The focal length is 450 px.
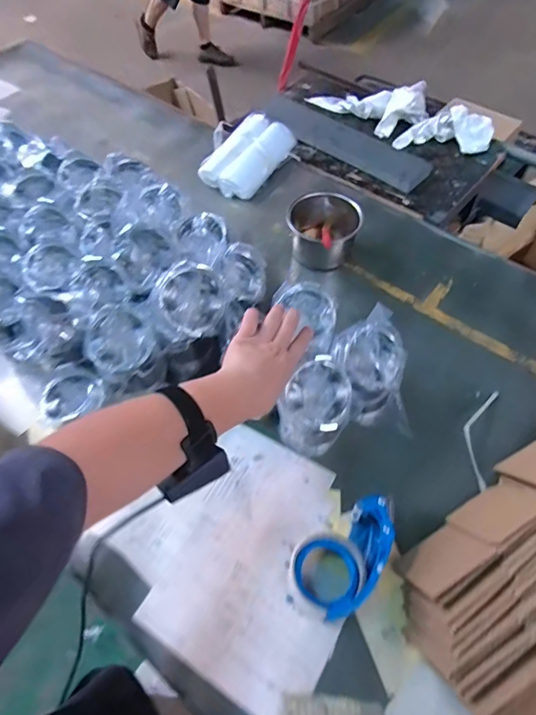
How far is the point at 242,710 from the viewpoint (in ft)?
1.544

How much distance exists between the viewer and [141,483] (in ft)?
1.217

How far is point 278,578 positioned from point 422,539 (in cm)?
18.5

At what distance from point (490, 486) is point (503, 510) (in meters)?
0.064

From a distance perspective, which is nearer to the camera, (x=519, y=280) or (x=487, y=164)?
(x=519, y=280)

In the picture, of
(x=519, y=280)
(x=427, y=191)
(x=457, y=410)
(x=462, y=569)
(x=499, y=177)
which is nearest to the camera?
(x=462, y=569)

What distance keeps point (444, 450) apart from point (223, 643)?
0.371 metres

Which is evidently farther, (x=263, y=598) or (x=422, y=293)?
(x=422, y=293)

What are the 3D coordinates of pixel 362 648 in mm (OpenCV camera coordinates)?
(106, 326, 500)

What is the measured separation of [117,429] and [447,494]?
44.2cm

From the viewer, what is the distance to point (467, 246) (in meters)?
0.841

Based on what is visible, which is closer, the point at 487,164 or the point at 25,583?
the point at 25,583

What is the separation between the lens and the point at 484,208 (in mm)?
1034

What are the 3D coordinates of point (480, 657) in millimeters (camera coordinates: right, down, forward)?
(209, 295, 440)

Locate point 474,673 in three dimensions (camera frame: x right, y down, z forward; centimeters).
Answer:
(20.1, 30.7, 43.4)

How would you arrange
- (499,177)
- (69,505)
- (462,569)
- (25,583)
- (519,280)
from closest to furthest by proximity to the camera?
(25,583) → (69,505) → (462,569) → (519,280) → (499,177)

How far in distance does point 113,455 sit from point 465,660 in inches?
15.48

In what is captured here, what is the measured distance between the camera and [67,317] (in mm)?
620

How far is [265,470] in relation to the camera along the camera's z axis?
2.028 feet

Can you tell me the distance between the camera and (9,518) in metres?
0.249

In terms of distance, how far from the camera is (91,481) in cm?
34.6

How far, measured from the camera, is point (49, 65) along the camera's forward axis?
1.241 metres

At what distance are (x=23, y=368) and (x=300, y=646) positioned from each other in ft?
1.799
